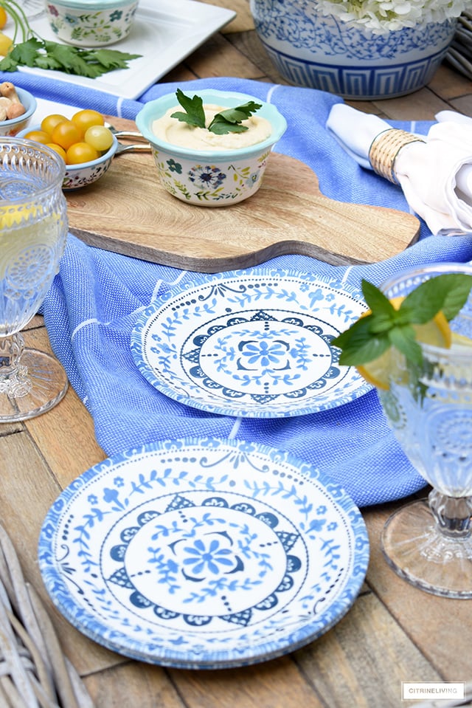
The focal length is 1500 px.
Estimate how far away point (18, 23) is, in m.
1.488
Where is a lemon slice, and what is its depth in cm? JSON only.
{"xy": [422, 336], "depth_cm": 84.6}
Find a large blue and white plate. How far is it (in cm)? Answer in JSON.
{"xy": [204, 553], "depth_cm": 90.0}
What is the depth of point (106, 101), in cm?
135.0
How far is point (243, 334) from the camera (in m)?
1.071
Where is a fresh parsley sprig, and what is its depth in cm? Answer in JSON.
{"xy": [219, 119], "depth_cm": 120.8}
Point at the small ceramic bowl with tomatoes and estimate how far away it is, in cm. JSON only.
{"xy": [77, 145], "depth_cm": 119.8}
